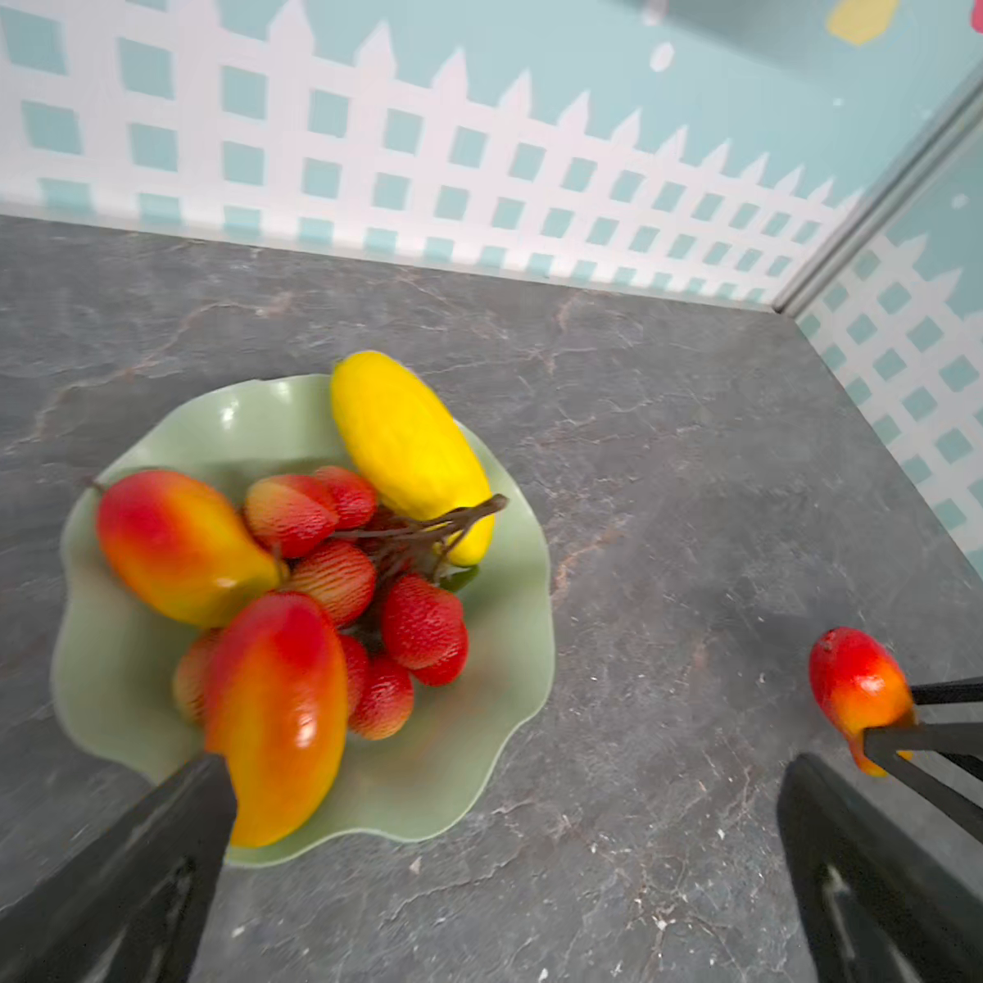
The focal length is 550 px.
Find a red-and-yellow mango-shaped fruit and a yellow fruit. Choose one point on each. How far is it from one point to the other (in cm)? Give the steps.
Red-and-yellow mango-shaped fruit: pixel (183, 554), depth ≈ 21.9 cm
Yellow fruit: pixel (407, 445), depth ≈ 28.0 cm
Offset in the image plane ≈ 9.1 cm
Depth offset = 28.0 - 21.9 = 6.1 cm
Total distance = sqrt(offset in the image plane^2 + depth offset^2) = sqrt(9.1^2 + 6.1^2) = 11.0 cm
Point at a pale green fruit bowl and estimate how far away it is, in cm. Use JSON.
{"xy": [249, 432], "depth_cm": 30.1}
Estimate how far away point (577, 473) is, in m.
0.448
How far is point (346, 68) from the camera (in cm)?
41.0
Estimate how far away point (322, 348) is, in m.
0.416
